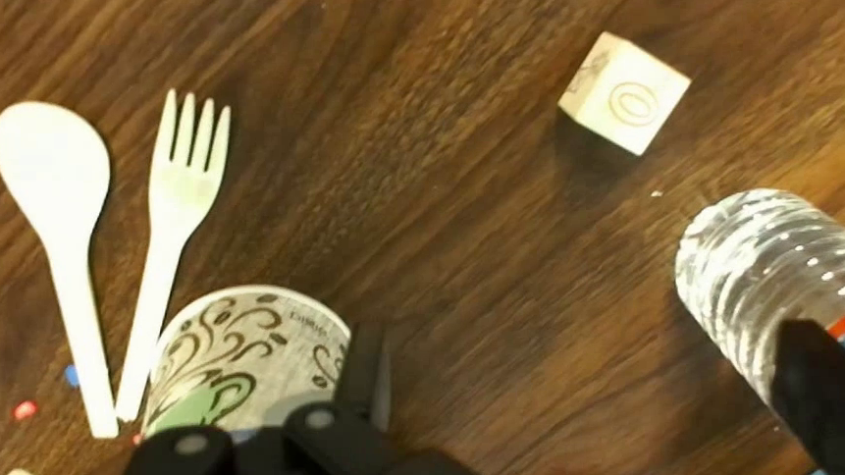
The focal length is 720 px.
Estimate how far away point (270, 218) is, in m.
0.281
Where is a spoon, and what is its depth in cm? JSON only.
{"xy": [53, 164], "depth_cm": 25.7}
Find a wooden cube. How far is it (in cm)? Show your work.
Location: (625, 94)
Edges: (579, 66), (666, 121)
Size in the image = sqrt((666 - 579)**2 + (121 - 66)**2) = 103 px
True size ~ 3.7 cm
Distance from the camera = focal length * true size / size in the image = 720 * 3.7 / 103 = 25.9 cm
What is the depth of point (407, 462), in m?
0.099
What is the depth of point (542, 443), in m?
0.349
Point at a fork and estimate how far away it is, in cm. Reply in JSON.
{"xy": [184, 182], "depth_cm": 26.9}
